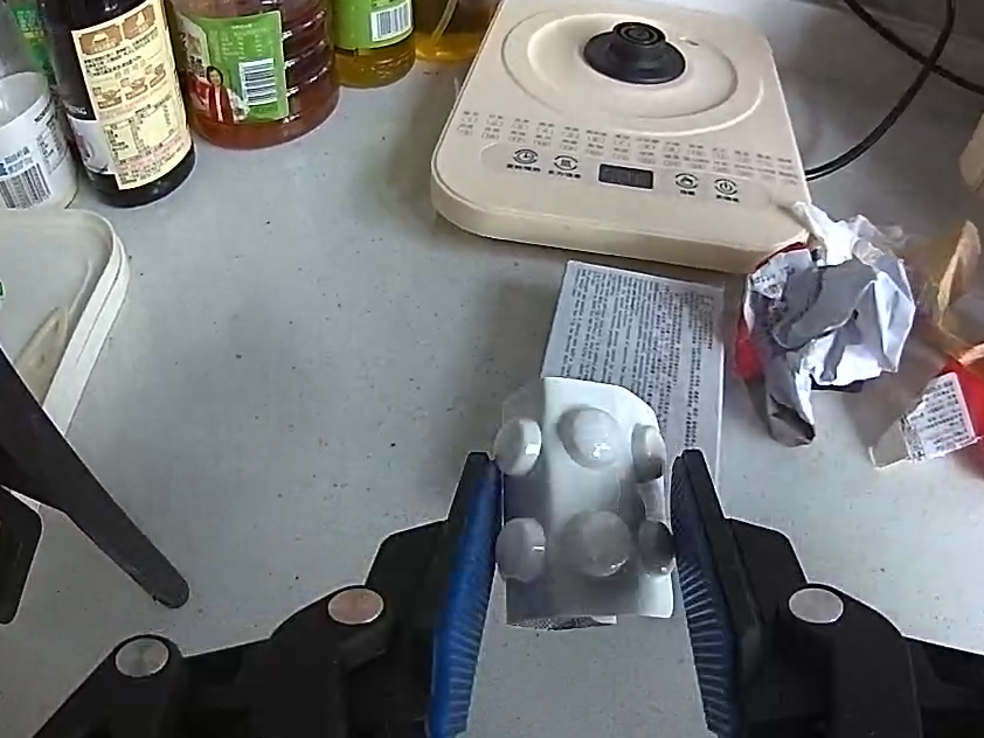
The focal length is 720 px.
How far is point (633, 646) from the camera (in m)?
0.201
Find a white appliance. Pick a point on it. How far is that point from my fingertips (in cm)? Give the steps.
Where the fingertips would meet: at (577, 480), depth ~ 13.1 cm
White appliance: at (603, 126), depth ~ 33.7 cm
Forward = object depth - fingertip depth = 33.7 - 13.1 = 20.6 cm
Right of the fingertips ~ 1.2 cm
Down from the fingertips ~ -11.4 cm
Distance = sqrt(forward**2 + right**2 + down**2) = sqrt(20.6**2 + 1.2**2 + (-11.4)**2) = 23.6 cm
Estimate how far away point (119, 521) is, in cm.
14.9
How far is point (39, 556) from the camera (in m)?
0.184
